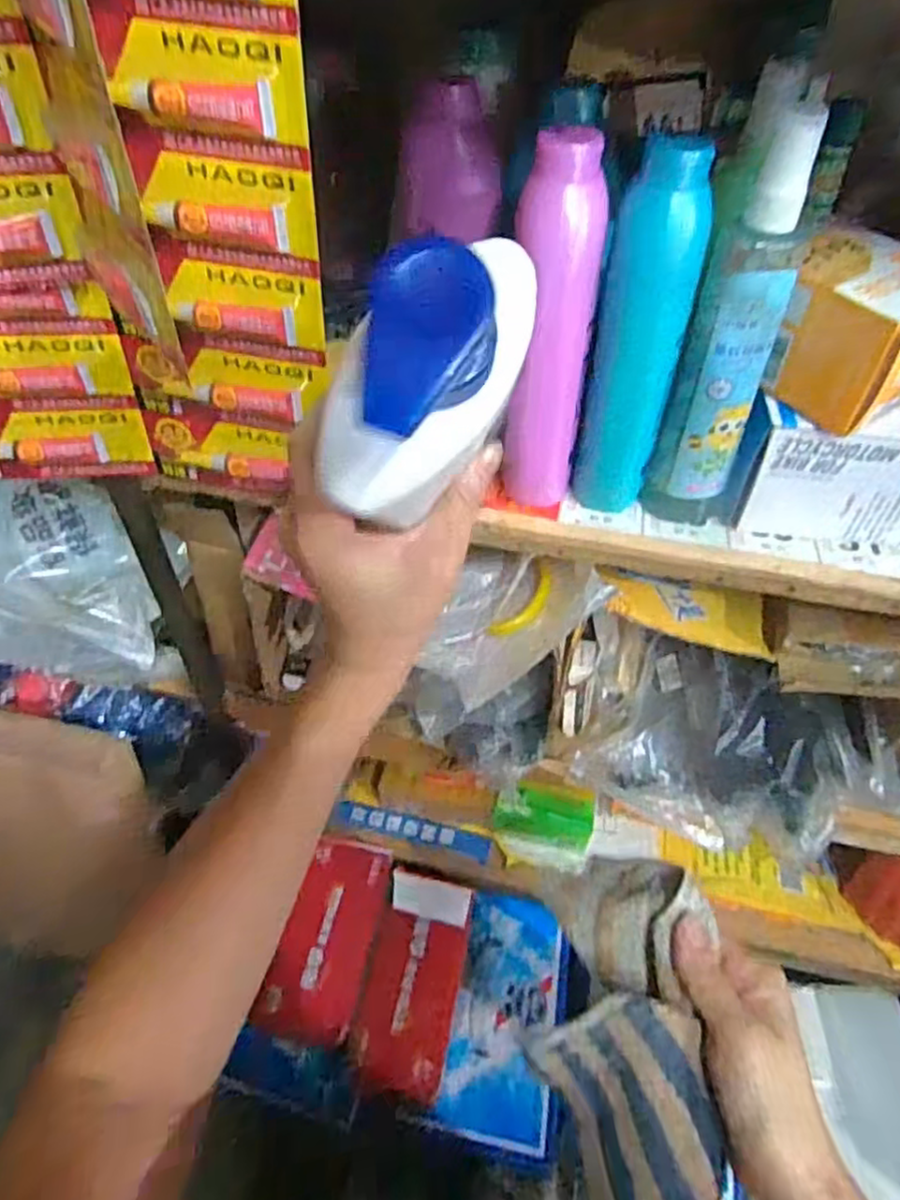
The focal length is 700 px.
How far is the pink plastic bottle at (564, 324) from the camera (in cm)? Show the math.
Edges: (567, 127), (546, 516)
Real size ~ 20.6 cm
Apparent size = sqrt((567 - 546)**2 + (516 - 127)**2) = 390 px
Distance from the camera = focal length * real size / apparent size = 700 * 20.6 / 390 = 37.0 cm
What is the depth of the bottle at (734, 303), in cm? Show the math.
Edges: (810, 89), (667, 519)
Real size ~ 23.5 cm
Apparent size = sqrt((810 - 667)**2 + (519 - 89)**2) = 453 px
Distance from the camera = focal length * real size / apparent size = 700 * 23.5 / 453 = 36.3 cm
